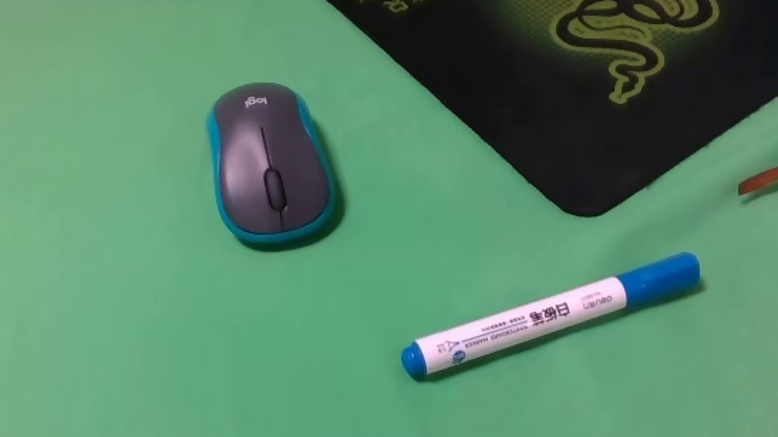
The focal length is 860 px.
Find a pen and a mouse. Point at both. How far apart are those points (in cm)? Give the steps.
Pen: at (551, 313), depth ≈ 39.6 cm
Mouse: at (275, 164), depth ≈ 43.3 cm
Gap across the image ≈ 14.8 cm
Depth gap = 43.3 − 39.6 = 3.7 cm
Total distance = √(gap across the image² + depth gap²) = √(14.8² + 3.7²) = 15.3 cm
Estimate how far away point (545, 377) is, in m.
0.396
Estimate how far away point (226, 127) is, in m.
0.442
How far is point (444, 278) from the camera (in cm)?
42.7
